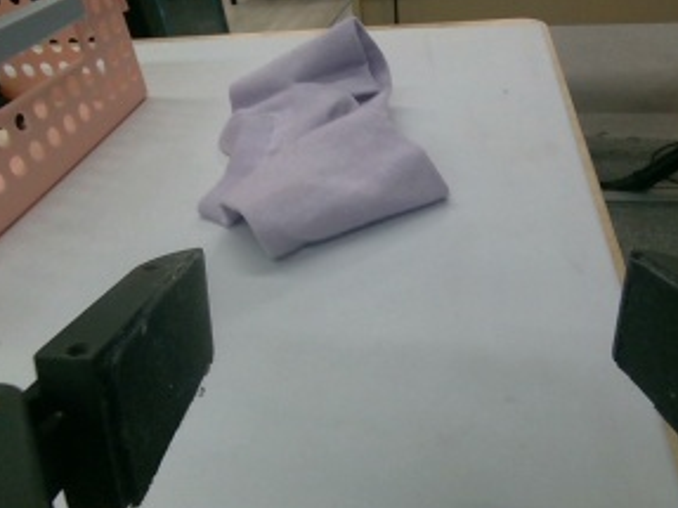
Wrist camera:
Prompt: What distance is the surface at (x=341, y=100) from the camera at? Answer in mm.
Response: 261 mm.

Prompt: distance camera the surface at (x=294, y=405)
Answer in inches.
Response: 6.3 in.

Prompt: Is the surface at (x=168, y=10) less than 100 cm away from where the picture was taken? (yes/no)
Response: No.

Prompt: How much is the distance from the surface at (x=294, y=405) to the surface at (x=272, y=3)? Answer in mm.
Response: 3294 mm.

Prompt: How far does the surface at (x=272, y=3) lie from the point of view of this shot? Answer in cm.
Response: 305.2 cm.

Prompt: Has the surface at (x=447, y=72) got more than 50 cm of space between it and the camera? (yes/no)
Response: No.

